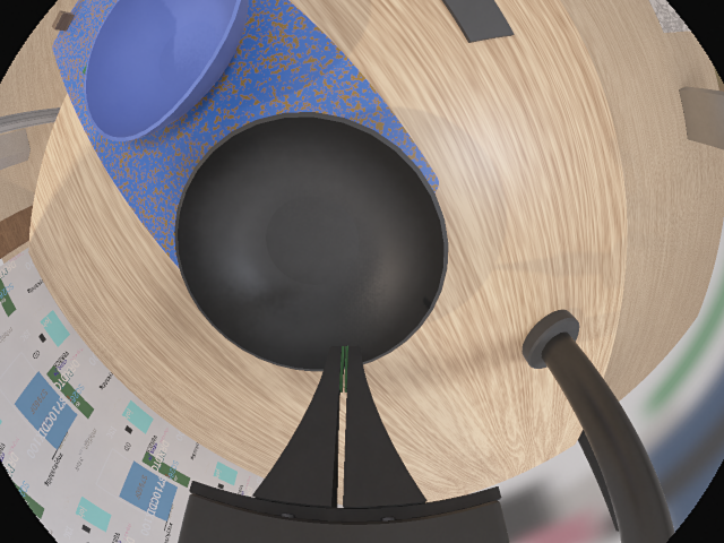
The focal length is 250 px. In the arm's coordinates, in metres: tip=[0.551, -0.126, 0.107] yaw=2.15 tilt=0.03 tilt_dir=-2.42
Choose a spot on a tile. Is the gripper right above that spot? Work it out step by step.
Tile: pixel (479, 19)
Where the gripper would land: (349, 277)
Offset right in the image ≈ 0.110 m
Offset up in the image ≈ 0.233 m
Image right, in the arm's axes = (cos(yaw), sin(yaw)) = (cos(2.15), sin(2.15)) = (-0.547, 0.837)
Image up, in the arm's axes = (-sin(yaw), cos(yaw)) = (-0.837, -0.547)
Move = offset right × image right + offset up × image up = 0.110 × (-0.547, 0.837) + 0.233 × (-0.837, -0.547) = (-0.255, -0.035) m
New position = tip + move = (0.551, -0.126) + (-0.255, -0.035) = (0.296, -0.161) m
Length of the move = √((-0.255)² + (-0.035)²) = 0.257 m
Lined up (within 0.02 m)? 0.257 ≥ 0.02, so no
